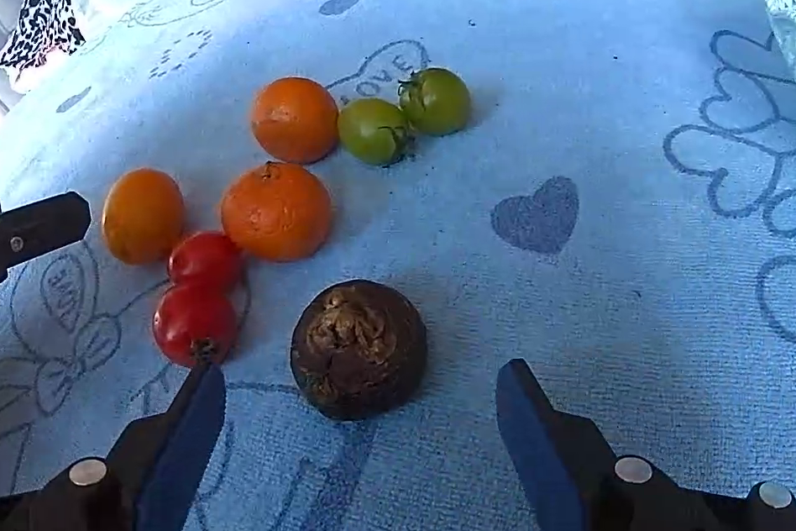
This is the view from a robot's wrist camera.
Prompt: From where this photo was taken, how far away is the blue towel? Tell me briefly.
Response: Depth: 12.0 cm.

Prompt: i wonder if the dark brown wrinkled fruit is wider than 8.2 cm
Response: No.

